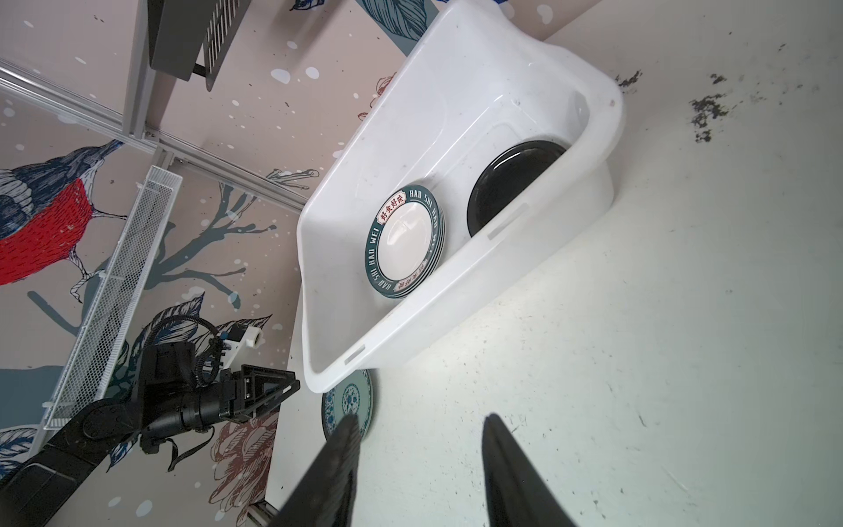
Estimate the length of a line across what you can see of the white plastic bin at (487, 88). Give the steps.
True size ≈ 38.8 cm
Edges: (329, 389), (566, 49)
Apparent size = √((566 - 329)² + (389 - 49)²) = 414 px
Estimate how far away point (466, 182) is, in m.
0.474
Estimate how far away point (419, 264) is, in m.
0.465
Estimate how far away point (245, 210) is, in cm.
80.6
